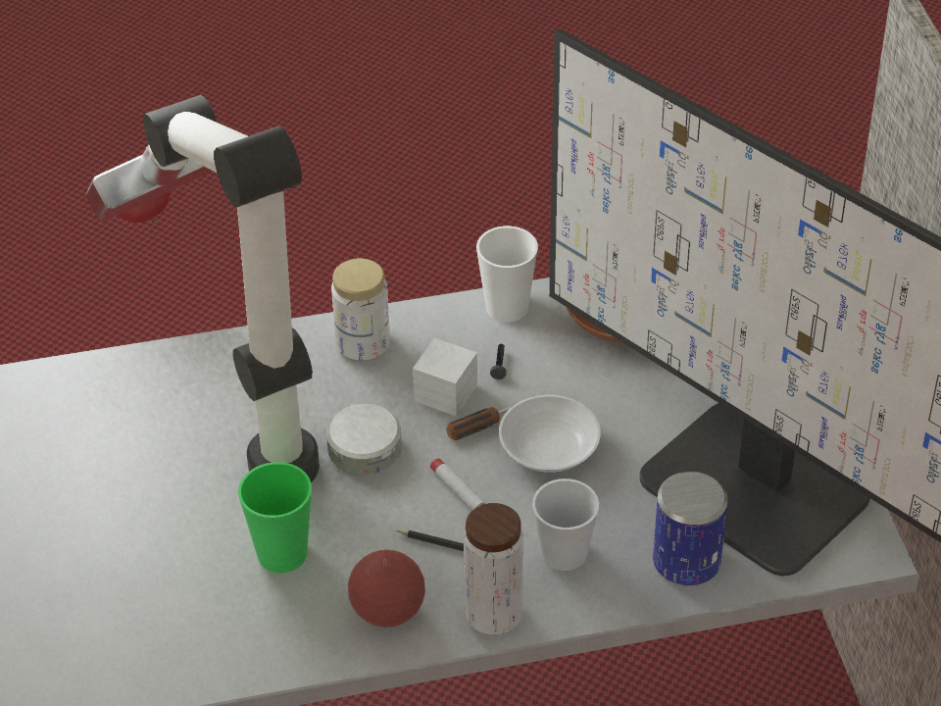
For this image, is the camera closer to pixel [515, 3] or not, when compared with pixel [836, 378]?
No
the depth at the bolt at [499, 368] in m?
The bolt at [499, 368] sits about 2.52 m away.
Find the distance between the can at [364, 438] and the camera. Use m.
Looks like 2.43 m.
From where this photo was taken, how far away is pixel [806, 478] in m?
Depth: 2.41 m.
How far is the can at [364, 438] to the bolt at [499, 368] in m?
It comes to 0.20 m.
